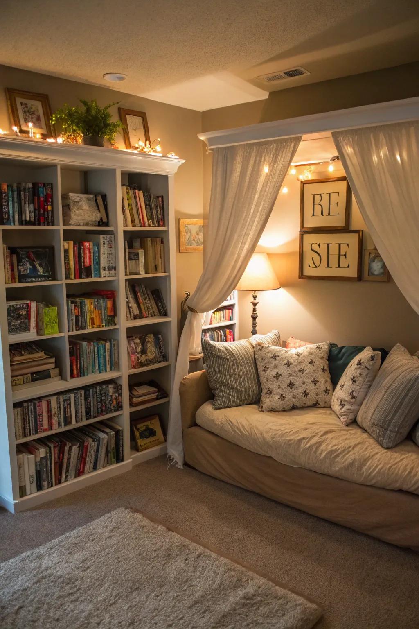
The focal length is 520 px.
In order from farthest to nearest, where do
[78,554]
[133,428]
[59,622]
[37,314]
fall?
[133,428] > [37,314] > [78,554] > [59,622]

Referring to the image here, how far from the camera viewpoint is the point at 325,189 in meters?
3.79

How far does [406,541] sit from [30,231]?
282cm

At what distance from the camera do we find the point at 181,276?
4.30 m

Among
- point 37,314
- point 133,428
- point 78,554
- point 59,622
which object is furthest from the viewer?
point 133,428

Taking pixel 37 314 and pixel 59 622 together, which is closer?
pixel 59 622

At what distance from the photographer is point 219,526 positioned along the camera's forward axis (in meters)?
3.00

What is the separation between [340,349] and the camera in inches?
143

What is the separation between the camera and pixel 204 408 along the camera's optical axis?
363cm

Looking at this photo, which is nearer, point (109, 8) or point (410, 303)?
point (109, 8)

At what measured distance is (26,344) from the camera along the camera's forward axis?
3.35 metres

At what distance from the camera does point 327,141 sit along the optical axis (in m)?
3.65

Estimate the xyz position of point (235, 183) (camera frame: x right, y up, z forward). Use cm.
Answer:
(17, 88, 352)

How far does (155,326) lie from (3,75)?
1.95 m

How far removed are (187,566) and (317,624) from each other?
26.7 inches

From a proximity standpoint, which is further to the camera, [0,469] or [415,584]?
[0,469]

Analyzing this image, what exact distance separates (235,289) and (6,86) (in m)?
2.00

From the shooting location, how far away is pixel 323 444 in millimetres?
2994

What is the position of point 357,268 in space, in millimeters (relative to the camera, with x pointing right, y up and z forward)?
(1035, 325, 3670)

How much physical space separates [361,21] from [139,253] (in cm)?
201

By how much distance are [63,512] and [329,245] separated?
253 cm

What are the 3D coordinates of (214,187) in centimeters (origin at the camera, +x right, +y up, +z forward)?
(4, 88, 362)

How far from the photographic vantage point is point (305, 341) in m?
4.03
